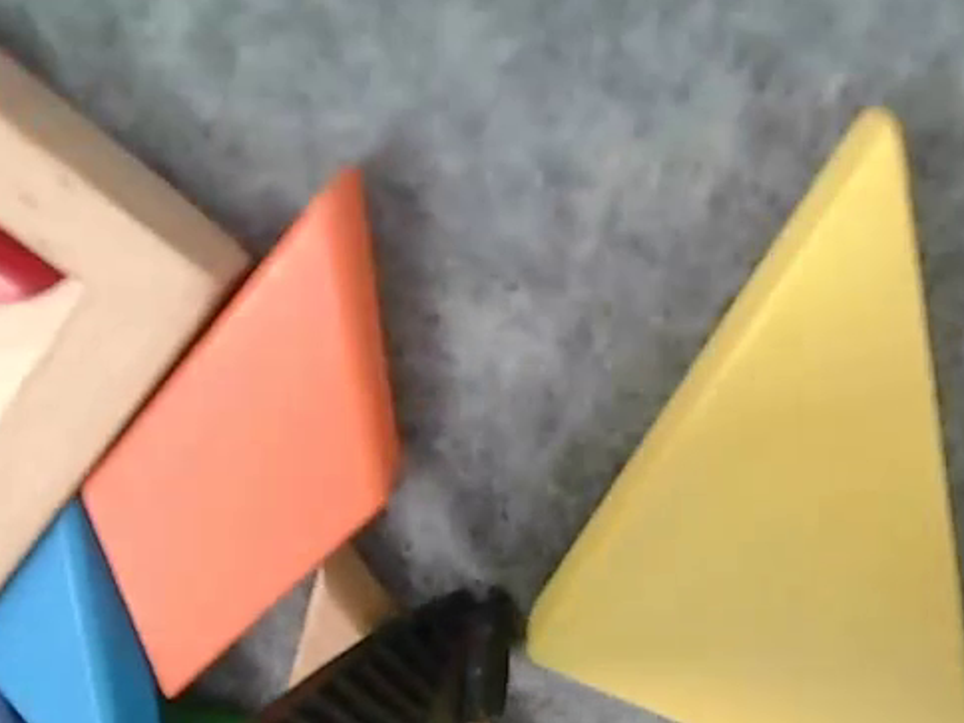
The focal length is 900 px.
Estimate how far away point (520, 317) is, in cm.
9.0
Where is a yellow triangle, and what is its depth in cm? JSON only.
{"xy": [787, 544], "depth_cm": 9.7}
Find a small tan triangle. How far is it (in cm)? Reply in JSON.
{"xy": [343, 616], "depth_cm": 11.0}
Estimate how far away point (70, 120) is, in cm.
8.3
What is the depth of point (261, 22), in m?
0.078
